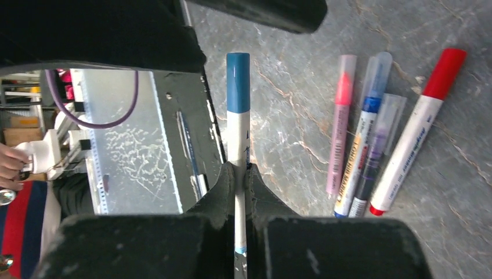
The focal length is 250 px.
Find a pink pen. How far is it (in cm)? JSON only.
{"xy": [347, 59], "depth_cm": 19.8}
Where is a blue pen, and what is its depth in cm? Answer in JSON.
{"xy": [380, 62], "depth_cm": 18.1}
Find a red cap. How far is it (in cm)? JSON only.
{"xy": [445, 72], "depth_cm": 15.5}
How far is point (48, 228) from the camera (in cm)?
79.4
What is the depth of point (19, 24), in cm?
9.0
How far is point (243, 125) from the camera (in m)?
0.134
